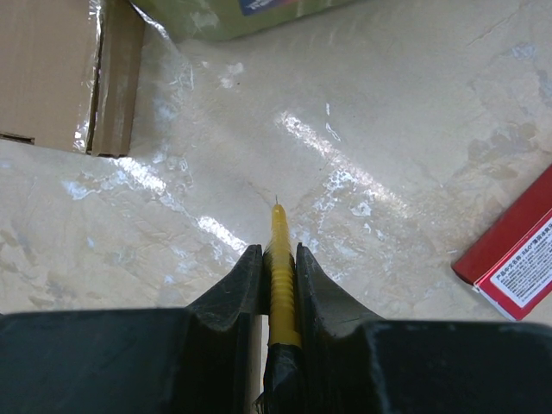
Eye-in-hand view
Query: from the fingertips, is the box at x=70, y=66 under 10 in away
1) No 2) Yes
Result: 2) Yes
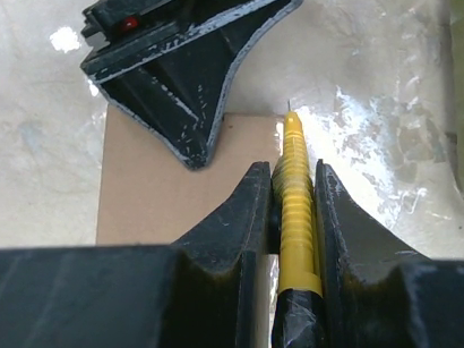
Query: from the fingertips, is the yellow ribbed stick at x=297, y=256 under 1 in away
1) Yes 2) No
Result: 2) No
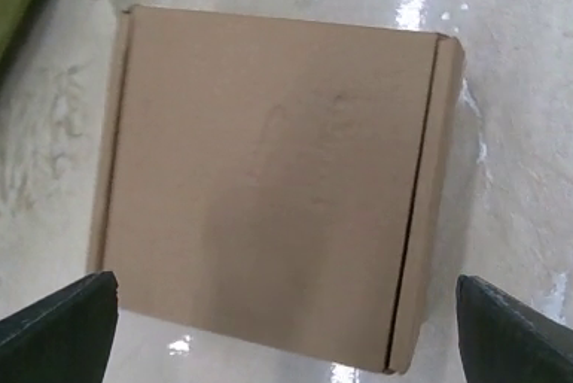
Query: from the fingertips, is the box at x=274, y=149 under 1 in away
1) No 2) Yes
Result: 1) No
